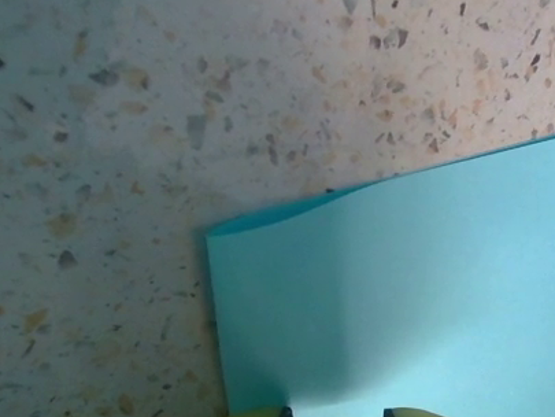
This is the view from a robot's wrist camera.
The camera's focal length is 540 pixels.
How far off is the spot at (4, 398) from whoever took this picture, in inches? 2.7
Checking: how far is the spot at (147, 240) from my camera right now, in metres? 0.071
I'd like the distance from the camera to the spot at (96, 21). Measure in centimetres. 6.1
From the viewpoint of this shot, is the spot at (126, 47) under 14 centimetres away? yes
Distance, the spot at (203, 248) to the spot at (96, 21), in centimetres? 3.1
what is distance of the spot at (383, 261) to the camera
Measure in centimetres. 9.1
